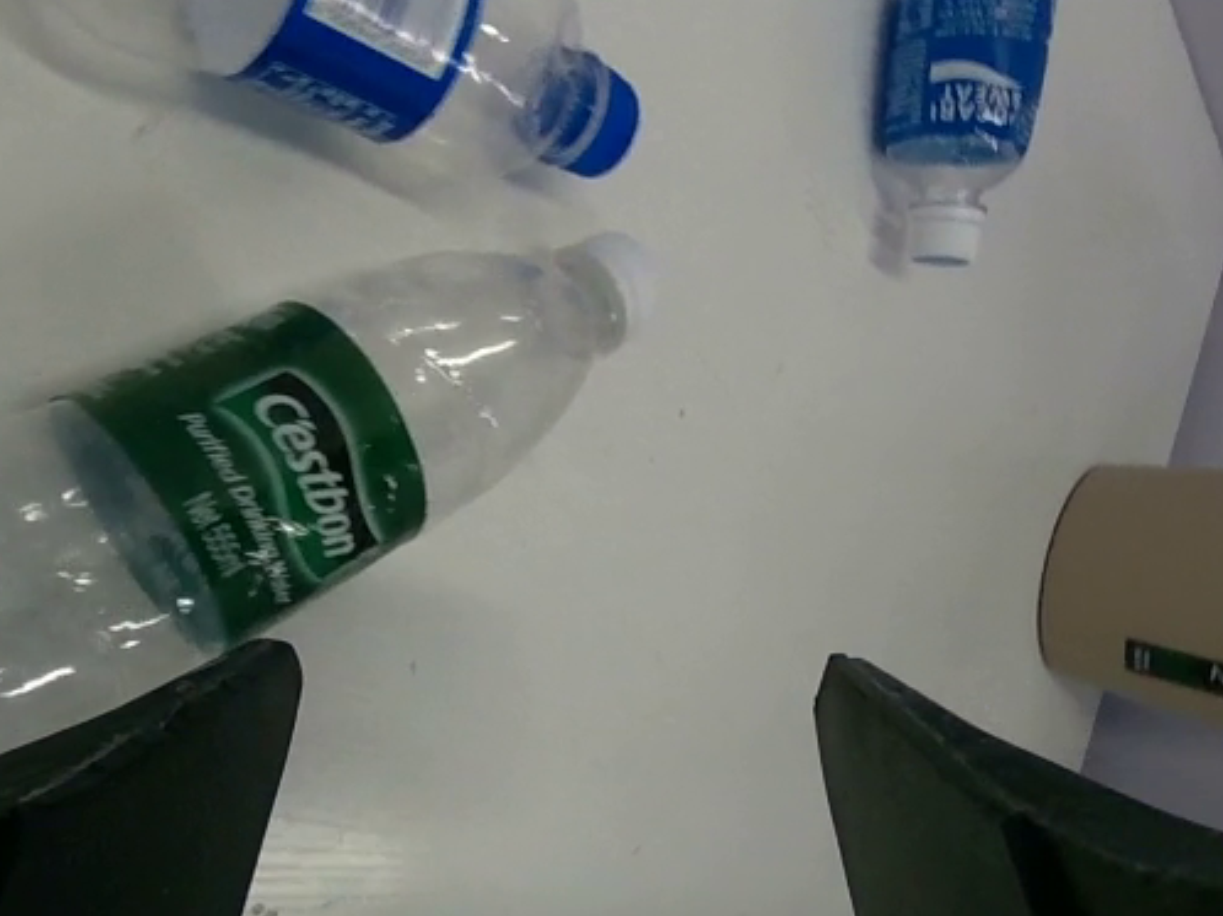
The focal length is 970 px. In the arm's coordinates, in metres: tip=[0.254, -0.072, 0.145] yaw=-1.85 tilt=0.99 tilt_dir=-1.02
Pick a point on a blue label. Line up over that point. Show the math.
Blue label: at (971, 25)
Spot straight below the gripper: (303, 583)
Error right in the image ≈ 0.301 m
Error up in the image ≈ 0.175 m
Image right, in the arm's axes = (cos(yaw), sin(yaw)) = (cos(-1.85), sin(-1.85)) = (-0.276, -0.961)
Image up, in the arm's axes = (-sin(yaw), cos(yaw)) = (0.961, -0.276)
Move = error right × image right + error up × image up = 0.301 × (-0.276, -0.961) + 0.175 × (0.961, -0.276) = (0.085, -0.338) m
Goal = tip + move = (0.254, -0.072) + (0.085, -0.338) = (0.339, -0.410) m
Length of the move = √(0.085² + (-0.338)²) = 0.349 m
Lined up before the move (within 0.02 m)? 0.349 ≥ 0.02, so no
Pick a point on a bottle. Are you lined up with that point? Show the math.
Bottle: at (28, 575)
Spot straight below the gripper: (303, 583)
Error right in the image ≈ -0.038 m
Error up in the image ≈ -0.001 m
Image right, in the arm's axes = (cos(yaw), sin(yaw)) = (cos(-1.85), sin(-1.85)) = (-0.276, -0.961)
Image up, in the arm's axes = (-sin(yaw), cos(yaw)) = (0.961, -0.276)
Move = error right × image right + error up × image up = -0.038 × (-0.276, -0.961) + (-0.001) × (0.961, -0.276) = (0.010, 0.037) m
Goal = tip + move = (0.254, -0.072) + (0.010, 0.037) = (0.264, -0.035) m
Length of the move = √(0.010² + 0.037²) = 0.038 m
Lined up (within 0.02 m)? 0.038 ≥ 0.02, so no
